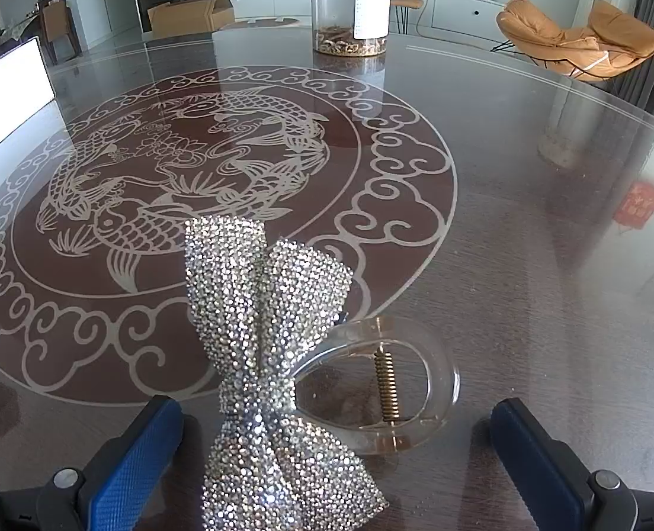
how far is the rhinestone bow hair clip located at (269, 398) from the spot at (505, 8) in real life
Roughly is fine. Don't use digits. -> two hundred twenty-five centimetres
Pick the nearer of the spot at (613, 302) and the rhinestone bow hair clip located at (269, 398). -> the rhinestone bow hair clip located at (269, 398)
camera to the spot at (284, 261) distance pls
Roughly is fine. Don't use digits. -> ten centimetres
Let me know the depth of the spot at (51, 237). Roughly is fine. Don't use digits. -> eighteen centimetres
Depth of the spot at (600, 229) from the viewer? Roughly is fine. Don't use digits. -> seventeen centimetres
